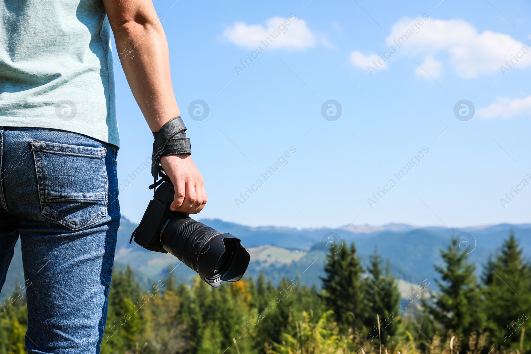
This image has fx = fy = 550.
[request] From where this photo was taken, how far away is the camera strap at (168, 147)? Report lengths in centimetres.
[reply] Roughly 92.6 cm from the viewpoint.
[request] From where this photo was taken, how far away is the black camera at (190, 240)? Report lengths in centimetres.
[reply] Roughly 94.4 cm from the viewpoint.
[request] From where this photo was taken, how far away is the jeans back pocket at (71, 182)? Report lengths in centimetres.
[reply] Roughly 80.0 cm from the viewpoint.
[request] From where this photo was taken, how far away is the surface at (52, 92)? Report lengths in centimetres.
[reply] Roughly 84.0 cm from the viewpoint.
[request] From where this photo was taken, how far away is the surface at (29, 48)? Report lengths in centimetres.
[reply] Roughly 85.4 cm from the viewpoint.
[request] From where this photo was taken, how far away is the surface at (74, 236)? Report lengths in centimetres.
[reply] Roughly 80.0 cm from the viewpoint.
